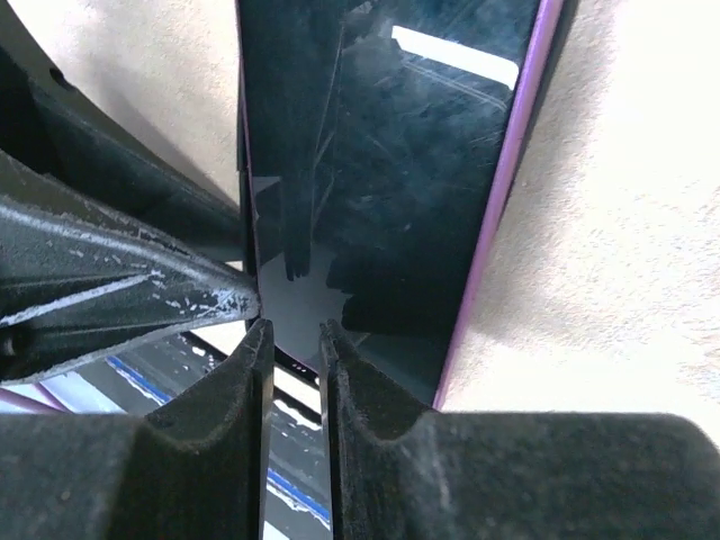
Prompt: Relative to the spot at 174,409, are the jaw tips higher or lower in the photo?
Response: higher

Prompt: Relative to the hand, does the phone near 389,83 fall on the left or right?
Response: right

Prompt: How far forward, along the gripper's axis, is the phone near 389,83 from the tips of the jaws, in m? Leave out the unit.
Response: 0.019

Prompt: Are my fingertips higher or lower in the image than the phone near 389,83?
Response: lower

